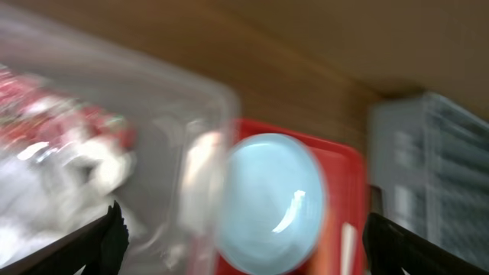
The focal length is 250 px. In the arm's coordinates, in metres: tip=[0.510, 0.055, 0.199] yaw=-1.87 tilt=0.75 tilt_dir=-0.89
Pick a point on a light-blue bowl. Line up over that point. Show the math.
Light-blue bowl: pixel (276, 197)
Spot straight below the gripper: (158, 191)
Offset right in the image ≈ 0.160 m
Offset up in the image ≈ -0.011 m
Image right, in the arm's axes = (cos(yaw), sin(yaw)) = (cos(-1.87), sin(-1.87)) = (-0.295, -0.956)
Image up, in the arm's axes = (-sin(yaw), cos(yaw)) = (0.956, -0.295)
Move = offset right × image right + offset up × image up = 0.160 × (-0.295, -0.956) + (-0.011) × (0.956, -0.295) = (-0.058, -0.150) m
Target = tip + move = (0.510, 0.055) + (-0.058, -0.150) = (0.452, -0.095) m
Length of the move = √((-0.058)² + (-0.150)²) = 0.161 m
Lined up before the move (within 0.02 m)? 0.161 ≥ 0.02, so no
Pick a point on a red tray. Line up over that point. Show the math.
Red tray: pixel (338, 159)
Spot straight below the gripper: (158, 191)
Offset right in the image ≈ 0.290 m
Offset up in the image ≈ 0.048 m
Image right, in the arm's axes = (cos(yaw), sin(yaw)) = (cos(-1.87), sin(-1.87)) = (-0.295, -0.956)
Image up, in the arm's axes = (-sin(yaw), cos(yaw)) = (0.956, -0.295)
Move = offset right × image right + offset up × image up = 0.290 × (-0.295, -0.956) + 0.048 × (0.956, -0.295) = (-0.040, -0.291) m
Target = tip + move = (0.510, 0.055) + (-0.040, -0.291) = (0.470, -0.236) m
Length of the move = √((-0.040)² + (-0.291)²) = 0.294 m
Lined up before the move (within 0.02 m)? 0.294 ≥ 0.02, so no
